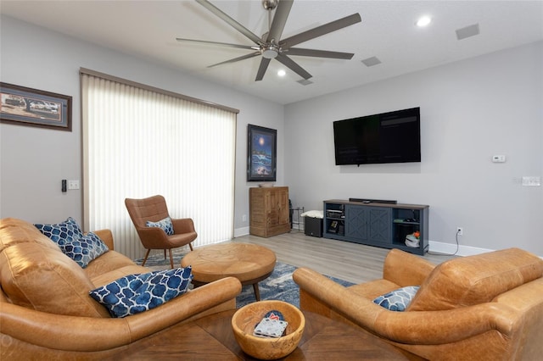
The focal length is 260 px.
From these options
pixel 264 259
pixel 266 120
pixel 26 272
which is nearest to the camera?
pixel 26 272

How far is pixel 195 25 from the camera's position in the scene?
118 inches

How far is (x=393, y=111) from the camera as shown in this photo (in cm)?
454

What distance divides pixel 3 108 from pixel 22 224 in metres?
1.91

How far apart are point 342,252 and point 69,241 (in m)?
3.44

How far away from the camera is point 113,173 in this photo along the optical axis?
359 cm

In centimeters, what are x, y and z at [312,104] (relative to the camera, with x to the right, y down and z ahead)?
(90, -167, 574)

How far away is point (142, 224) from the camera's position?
3.44 metres

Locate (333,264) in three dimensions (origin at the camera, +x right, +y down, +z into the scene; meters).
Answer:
(0.85, 1.14, 3.54)

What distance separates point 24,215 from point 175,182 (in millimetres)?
1833

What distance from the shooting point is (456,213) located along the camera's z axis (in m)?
3.98

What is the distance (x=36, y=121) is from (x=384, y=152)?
4.96m

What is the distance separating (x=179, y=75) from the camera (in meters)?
4.30

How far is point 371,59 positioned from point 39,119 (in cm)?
439

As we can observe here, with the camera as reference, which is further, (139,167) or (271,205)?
(271,205)

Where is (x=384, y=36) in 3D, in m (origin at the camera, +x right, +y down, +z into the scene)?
(1.41, -1.79, 3.26)

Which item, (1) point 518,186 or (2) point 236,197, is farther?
(2) point 236,197

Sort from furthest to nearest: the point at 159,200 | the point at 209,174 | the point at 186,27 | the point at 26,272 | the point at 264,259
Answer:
the point at 209,174 > the point at 159,200 > the point at 186,27 > the point at 264,259 > the point at 26,272

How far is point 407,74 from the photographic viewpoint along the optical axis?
443 cm

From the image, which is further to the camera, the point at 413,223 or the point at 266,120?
the point at 266,120

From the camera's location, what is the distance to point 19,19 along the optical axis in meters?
2.89

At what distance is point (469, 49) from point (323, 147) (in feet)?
9.10

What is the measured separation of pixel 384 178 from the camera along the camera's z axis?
4715mm
